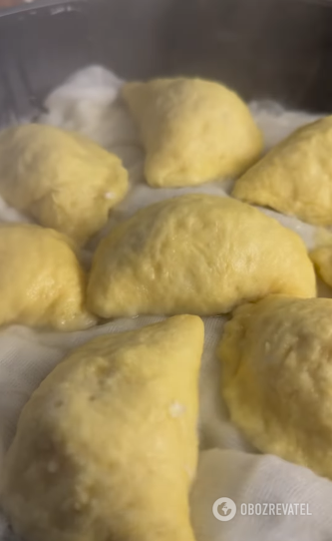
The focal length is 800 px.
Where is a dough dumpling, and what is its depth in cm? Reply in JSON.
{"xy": [195, 260], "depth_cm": 31.4}
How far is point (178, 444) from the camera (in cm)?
27.1
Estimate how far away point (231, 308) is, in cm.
32.1
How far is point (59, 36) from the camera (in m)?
0.421
